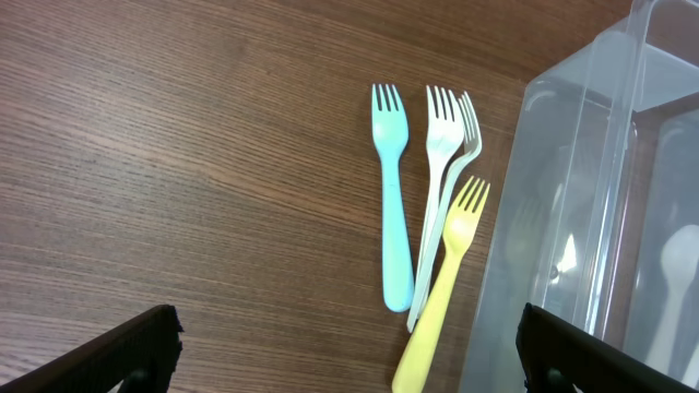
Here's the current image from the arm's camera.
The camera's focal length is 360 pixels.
Considering only straight-line distance, is the yellow fork seen at (466, 205) within 10 inches of the gripper's fingertips?
[A] No
[B] Yes
B
left or right: gripper position relative to the blue fork seen at (389, 120) in the image?
[A] right
[B] left
B
Does forward motion of 12 inches put the gripper's fingertips on the near side of the point level with the blue fork seen at (389, 120)?
[A] Yes
[B] No
B
is the robot's hand on the left or right of the white fork seen at (472, 130) in this shot?
[A] right
[B] left
B
Which vertical direction in the frame gets the blue fork seen at (389, 120) over to the yellow fork seen at (466, 205)?
[A] up
[B] down
B
